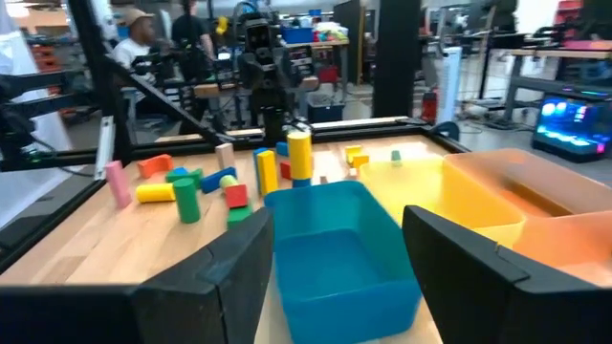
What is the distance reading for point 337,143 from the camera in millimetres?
751

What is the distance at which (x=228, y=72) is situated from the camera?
57.1 centimetres

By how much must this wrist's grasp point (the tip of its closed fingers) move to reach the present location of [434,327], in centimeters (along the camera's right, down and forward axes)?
(10.2, 11.7, 16.2)

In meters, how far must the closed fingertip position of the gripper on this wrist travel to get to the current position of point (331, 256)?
0.271

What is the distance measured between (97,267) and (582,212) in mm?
587

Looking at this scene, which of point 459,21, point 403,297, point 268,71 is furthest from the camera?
point 459,21

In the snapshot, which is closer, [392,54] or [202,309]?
[202,309]

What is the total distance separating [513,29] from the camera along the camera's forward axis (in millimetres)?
3525

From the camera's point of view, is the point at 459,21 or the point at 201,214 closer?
the point at 201,214

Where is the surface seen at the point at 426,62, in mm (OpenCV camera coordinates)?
(1617, -1479, 4185)

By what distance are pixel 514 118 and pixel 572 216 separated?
13.453ft

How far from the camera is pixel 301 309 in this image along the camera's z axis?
0.739ft

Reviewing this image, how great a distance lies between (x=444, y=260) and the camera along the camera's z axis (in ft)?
0.261

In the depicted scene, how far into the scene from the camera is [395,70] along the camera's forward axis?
3.338 m

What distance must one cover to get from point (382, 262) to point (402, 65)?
3.347 metres

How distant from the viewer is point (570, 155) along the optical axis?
2685mm

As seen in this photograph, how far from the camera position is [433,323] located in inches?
10.80

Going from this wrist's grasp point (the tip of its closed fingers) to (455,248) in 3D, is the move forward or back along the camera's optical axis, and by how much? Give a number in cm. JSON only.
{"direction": "back", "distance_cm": 3.4}

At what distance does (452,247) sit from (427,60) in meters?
4.618

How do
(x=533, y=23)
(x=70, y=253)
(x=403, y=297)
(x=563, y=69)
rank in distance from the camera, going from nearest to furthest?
1. (x=403, y=297)
2. (x=70, y=253)
3. (x=563, y=69)
4. (x=533, y=23)

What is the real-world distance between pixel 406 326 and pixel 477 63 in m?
4.707

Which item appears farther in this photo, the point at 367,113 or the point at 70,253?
the point at 367,113

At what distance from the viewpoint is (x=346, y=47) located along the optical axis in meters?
4.415

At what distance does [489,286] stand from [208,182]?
1.731 ft

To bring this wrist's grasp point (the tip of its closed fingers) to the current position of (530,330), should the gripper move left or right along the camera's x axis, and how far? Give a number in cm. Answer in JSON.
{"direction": "right", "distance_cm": 2.9}

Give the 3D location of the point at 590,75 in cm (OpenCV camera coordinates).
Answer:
(259.1, -88.7, 281.9)

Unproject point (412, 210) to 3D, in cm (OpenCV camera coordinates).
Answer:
(3.4, 1.2, 9.9)
